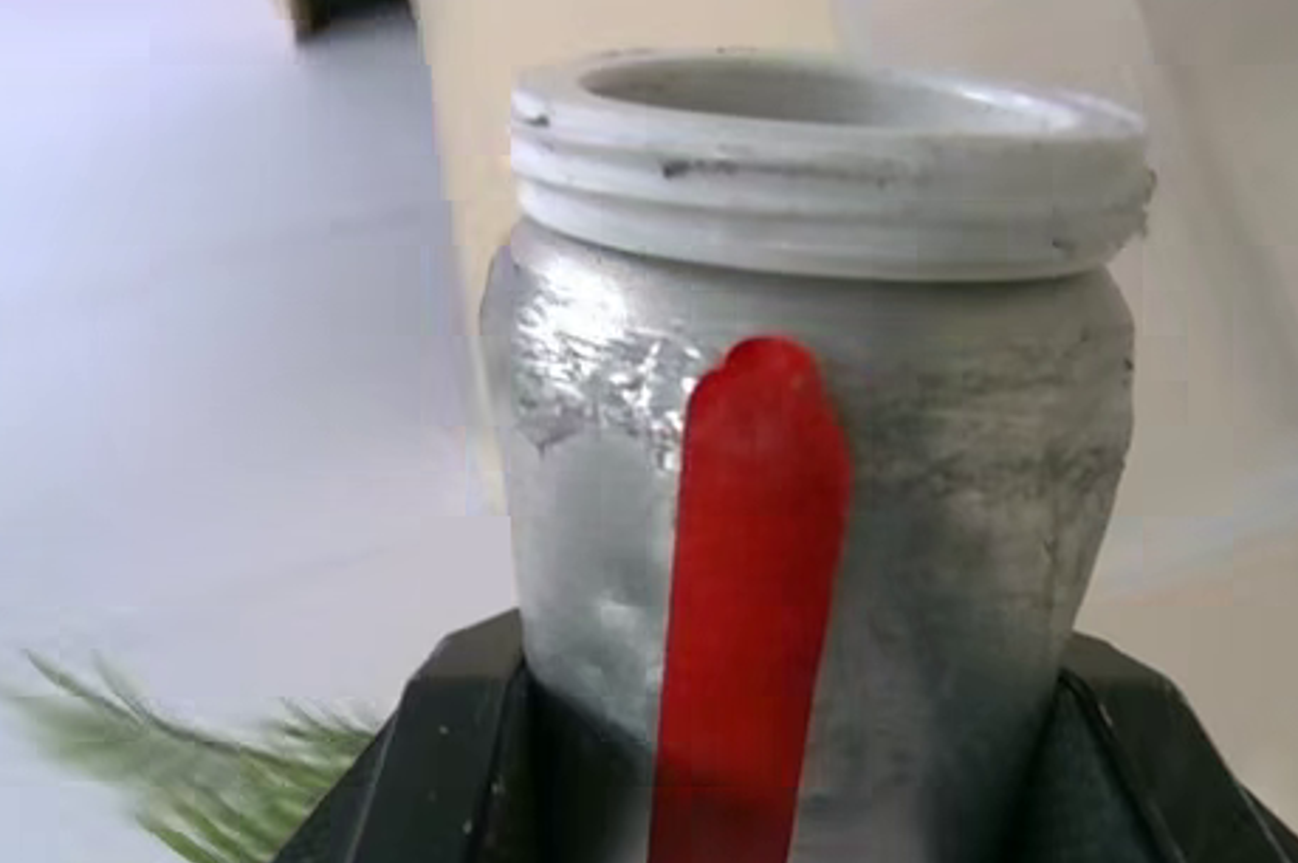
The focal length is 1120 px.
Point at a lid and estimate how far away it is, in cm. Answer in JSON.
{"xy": [783, 164], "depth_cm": 5.7}
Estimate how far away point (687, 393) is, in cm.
6.2
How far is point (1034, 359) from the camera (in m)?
0.064
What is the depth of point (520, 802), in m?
0.075
